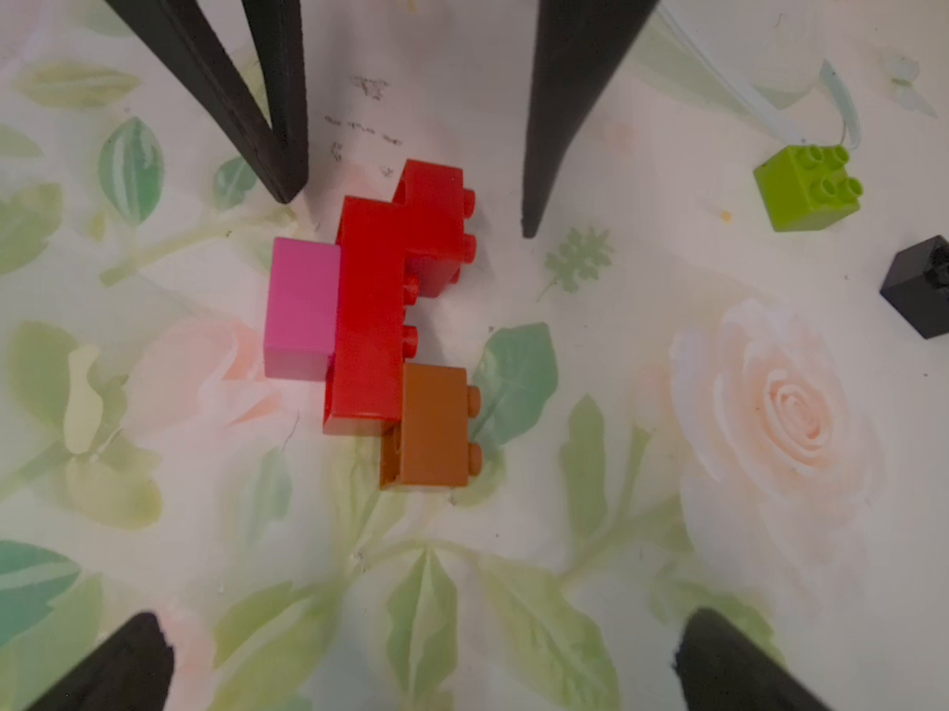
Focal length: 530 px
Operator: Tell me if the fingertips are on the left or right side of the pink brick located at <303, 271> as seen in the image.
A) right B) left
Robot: A
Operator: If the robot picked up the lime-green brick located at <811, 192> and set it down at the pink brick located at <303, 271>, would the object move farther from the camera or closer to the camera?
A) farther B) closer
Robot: B
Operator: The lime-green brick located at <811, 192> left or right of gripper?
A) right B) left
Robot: A
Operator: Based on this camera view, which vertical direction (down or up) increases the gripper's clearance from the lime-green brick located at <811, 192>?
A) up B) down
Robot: B
